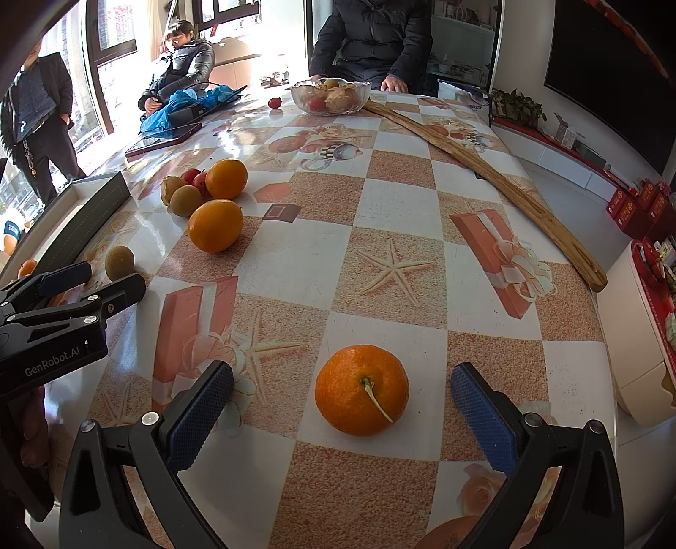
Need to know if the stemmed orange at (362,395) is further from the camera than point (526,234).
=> no
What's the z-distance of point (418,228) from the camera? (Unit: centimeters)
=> Point (418,228) sits about 17.0 centimeters away.
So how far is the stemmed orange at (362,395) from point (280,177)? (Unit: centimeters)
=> approx 19.5 centimeters
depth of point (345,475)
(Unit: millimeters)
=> 86 millimeters.
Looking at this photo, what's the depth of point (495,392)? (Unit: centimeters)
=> 7.8 centimeters from the camera.
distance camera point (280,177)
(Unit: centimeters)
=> 21.1 centimeters, roughly.
